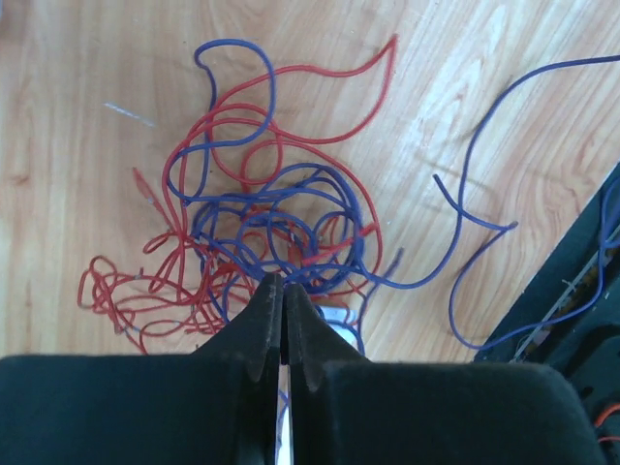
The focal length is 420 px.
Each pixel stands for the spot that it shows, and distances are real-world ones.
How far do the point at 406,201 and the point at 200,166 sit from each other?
0.320ft

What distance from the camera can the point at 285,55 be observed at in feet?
0.557

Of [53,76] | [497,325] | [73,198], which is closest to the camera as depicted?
[53,76]

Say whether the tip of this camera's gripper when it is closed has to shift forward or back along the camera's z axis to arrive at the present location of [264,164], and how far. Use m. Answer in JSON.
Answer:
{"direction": "forward", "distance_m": 0.042}

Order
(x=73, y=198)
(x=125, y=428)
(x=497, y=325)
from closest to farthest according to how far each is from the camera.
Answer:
1. (x=125, y=428)
2. (x=73, y=198)
3. (x=497, y=325)

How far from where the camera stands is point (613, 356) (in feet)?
0.777

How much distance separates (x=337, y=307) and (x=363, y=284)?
1.9cm

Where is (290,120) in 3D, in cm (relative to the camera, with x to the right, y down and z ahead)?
(-0.9, -4.9, 18.2)

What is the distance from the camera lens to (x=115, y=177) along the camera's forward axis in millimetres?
192

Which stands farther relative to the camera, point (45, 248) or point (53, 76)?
point (45, 248)

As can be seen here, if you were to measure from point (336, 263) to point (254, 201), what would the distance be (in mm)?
51

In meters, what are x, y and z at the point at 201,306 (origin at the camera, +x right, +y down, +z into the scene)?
(-0.060, 0.041, 0.226)

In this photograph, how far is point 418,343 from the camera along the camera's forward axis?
9.46 inches

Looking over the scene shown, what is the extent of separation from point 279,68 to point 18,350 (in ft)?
0.737

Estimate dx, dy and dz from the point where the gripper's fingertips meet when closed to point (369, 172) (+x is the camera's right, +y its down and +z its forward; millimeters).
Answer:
(36, -47, 44)

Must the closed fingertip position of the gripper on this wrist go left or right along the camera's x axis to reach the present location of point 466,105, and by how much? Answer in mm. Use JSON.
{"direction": "right", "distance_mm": 75}

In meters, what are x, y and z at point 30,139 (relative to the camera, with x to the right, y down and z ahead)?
(-0.128, -0.043, 0.183)

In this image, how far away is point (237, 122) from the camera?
182mm

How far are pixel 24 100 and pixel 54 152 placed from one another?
0.025 meters

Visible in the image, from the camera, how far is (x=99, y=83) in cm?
17.3

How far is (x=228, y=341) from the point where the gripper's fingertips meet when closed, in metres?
0.063

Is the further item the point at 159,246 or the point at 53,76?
the point at 159,246

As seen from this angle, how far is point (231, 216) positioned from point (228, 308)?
0.180 ft

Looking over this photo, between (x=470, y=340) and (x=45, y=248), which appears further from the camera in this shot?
(x=470, y=340)

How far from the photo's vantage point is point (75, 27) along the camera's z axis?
0.534 feet

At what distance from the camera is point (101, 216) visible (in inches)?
7.91

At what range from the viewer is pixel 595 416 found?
257mm
